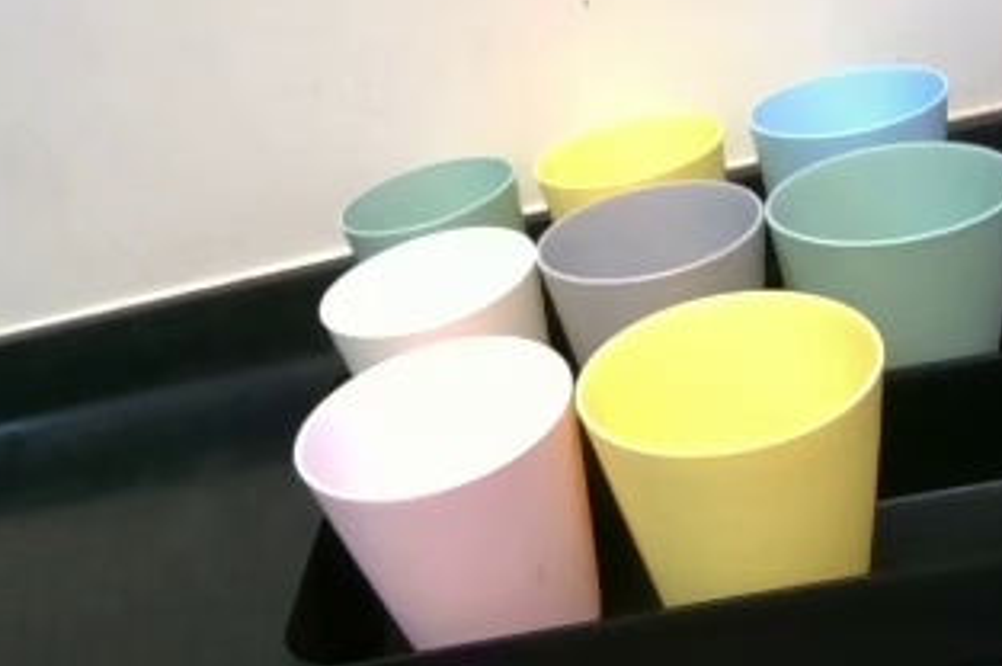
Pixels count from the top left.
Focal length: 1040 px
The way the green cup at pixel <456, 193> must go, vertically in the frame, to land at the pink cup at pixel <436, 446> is down.
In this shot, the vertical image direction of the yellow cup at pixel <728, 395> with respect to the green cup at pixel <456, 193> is down.
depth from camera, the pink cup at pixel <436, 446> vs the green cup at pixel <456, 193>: closer
